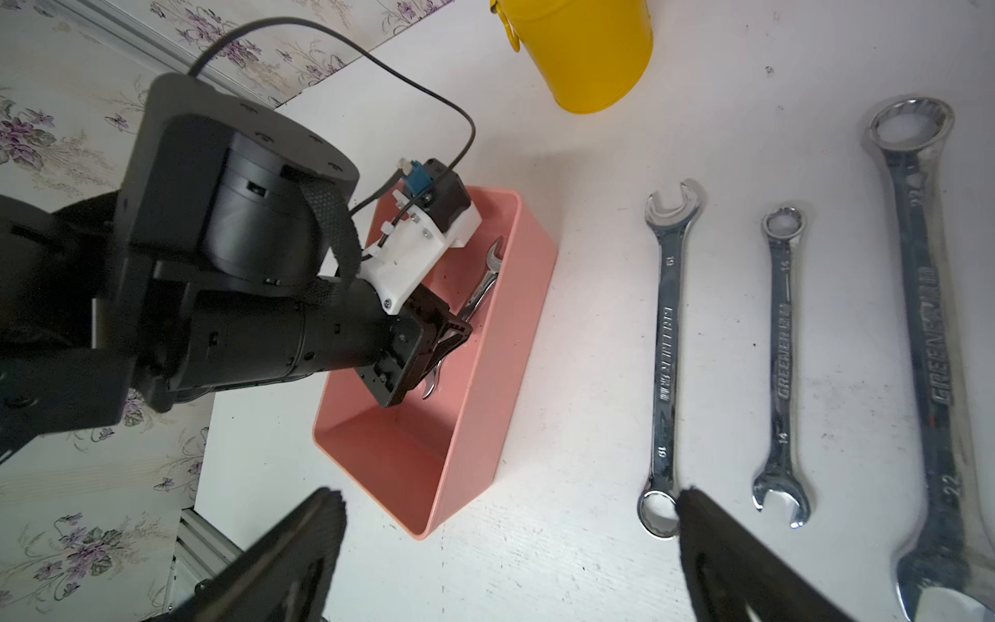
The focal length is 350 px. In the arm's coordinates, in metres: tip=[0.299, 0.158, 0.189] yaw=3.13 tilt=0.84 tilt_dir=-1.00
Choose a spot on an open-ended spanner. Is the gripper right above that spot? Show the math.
Open-ended spanner: pixel (782, 223)
Going straight down, the gripper lands at: (636, 435)
Error right in the picture ≈ 0.100 m
Error up in the picture ≈ 0.128 m
Picture right, in the arm's axes = (cos(yaw), sin(yaw)) = (cos(3.13), sin(3.13)) = (-1.000, 0.012)
Picture up, in the arm's axes = (-sin(yaw), cos(yaw)) = (-0.012, -1.000)
Move = error right × picture right + error up × picture up = 0.100 × (-1.000, 0.012) + 0.128 × (-0.012, -1.000) = (-0.102, -0.127) m
Target = tip + move = (0.299, 0.158) + (-0.102, -0.127) = (0.197, 0.031) m
Length of the move = √((-0.102)² + (-0.127)²) = 0.163 m
Lined up (within 0.02 m)? 0.163 ≥ 0.02, so no
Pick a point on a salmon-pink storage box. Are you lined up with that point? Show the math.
Salmon-pink storage box: pixel (395, 463)
Going straight down, the gripper lands at: (636, 435)
Error right in the picture ≈ -0.204 m
Error up in the picture ≈ -0.032 m
Picture right, in the arm's axes = (cos(yaw), sin(yaw)) = (cos(3.13), sin(3.13)) = (-1.000, 0.012)
Picture up, in the arm's axes = (-sin(yaw), cos(yaw)) = (-0.012, -1.000)
Move = error right × picture right + error up × picture up = -0.204 × (-1.000, 0.012) + (-0.032) × (-0.012, -1.000) = (0.204, 0.030) m
Target = tip + move = (0.299, 0.158) + (0.204, 0.030) = (0.503, 0.188) m
Length of the move = √(0.204² + 0.030²) = 0.206 m
Lined up (within 0.02 m)? 0.206 ≥ 0.02, so no
